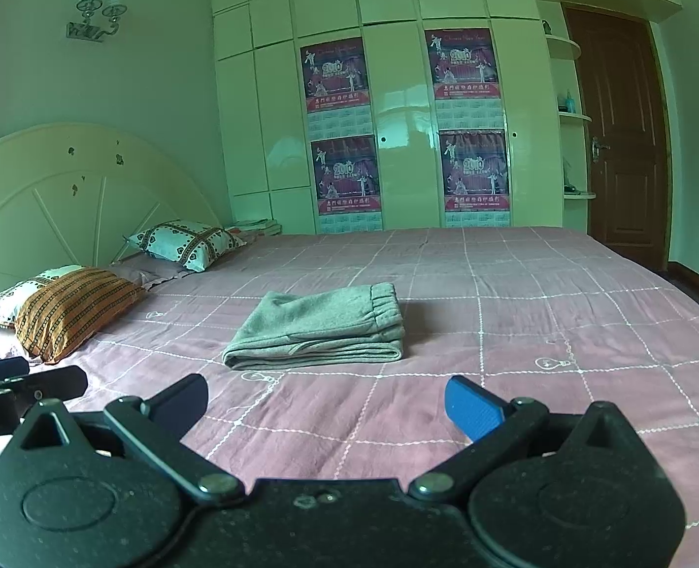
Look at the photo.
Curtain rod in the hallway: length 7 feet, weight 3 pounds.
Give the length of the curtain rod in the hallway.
7 feet
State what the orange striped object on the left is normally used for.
It is a pillow, normally used to support the head or back while resting.
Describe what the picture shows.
A gripper faces a bed with a pink stitched cover, a folded grey-green garment and some pillows, with pale cupboards and a brown door behind.
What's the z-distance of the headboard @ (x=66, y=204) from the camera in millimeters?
1092 mm.
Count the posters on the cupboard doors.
Four posters
